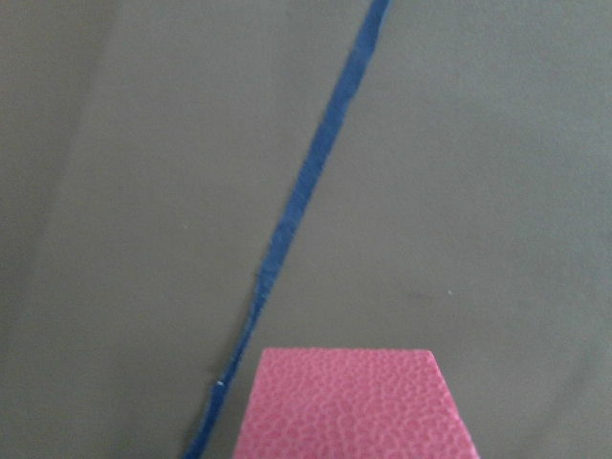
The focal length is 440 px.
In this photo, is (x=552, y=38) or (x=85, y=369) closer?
(x=552, y=38)

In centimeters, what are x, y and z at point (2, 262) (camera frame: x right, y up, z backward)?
(-15.8, -1.8, -22.8)

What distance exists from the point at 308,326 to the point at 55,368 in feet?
0.447

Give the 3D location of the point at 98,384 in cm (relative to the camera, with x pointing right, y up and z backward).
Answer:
(-10.9, -8.2, -23.1)

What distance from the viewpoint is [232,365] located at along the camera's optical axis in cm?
22.2

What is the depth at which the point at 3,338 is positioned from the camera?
233 millimetres

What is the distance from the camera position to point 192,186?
0.214 meters

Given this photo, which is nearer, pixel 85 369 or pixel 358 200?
pixel 358 200

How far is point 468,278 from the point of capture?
0.207 metres

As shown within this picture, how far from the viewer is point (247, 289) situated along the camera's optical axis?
0.713 ft

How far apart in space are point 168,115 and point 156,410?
0.494 feet

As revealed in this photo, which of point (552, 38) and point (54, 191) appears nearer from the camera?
point (552, 38)

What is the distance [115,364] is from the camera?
22.9 centimetres

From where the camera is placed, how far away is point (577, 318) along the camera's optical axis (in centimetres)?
20.4

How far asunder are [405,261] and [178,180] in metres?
0.116

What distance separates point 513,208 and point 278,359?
132mm

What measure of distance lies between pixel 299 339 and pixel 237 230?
6.2cm

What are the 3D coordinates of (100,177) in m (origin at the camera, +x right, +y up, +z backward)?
(-0.102, 0.025, -0.218)

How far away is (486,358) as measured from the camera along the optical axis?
0.210 metres

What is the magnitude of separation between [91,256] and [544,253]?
219 mm

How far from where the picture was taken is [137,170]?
0.216 metres
